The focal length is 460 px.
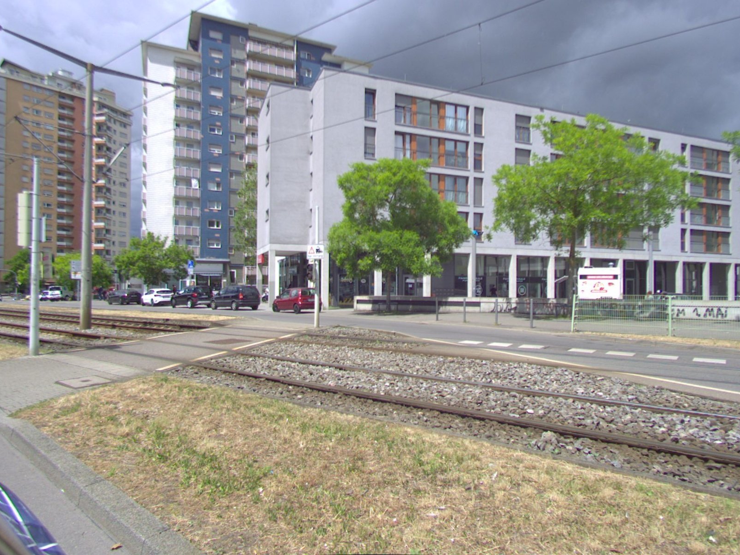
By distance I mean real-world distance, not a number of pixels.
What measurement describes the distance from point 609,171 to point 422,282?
66.6ft

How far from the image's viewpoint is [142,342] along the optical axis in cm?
1137

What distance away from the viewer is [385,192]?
856 inches

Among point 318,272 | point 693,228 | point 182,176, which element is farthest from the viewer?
point 182,176

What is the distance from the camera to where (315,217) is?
34162 millimetres

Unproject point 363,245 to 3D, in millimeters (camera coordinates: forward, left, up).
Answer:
(22970, 333, 1543)

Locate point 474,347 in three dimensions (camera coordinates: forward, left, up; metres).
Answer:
(10.10, -2.29, -1.48)

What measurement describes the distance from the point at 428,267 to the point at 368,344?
11.5 meters

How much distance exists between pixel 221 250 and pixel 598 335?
63661 millimetres

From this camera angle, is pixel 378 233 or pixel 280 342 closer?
pixel 280 342

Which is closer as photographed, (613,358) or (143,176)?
(613,358)

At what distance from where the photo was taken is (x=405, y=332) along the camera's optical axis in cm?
1278

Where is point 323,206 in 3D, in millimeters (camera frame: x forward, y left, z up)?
(32363, 3267, 4858)

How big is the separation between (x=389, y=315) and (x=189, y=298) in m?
19.0

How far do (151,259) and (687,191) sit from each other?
44.4m

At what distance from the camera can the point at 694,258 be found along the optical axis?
1803 inches

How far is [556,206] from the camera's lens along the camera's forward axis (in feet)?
55.4

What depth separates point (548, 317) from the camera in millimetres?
17802

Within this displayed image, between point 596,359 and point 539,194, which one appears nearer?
point 596,359

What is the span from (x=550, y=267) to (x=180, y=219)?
5257 cm

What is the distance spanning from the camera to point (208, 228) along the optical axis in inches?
2694

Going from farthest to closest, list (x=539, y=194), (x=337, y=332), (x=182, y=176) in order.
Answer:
(x=182, y=176)
(x=539, y=194)
(x=337, y=332)

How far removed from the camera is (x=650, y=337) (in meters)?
10.9
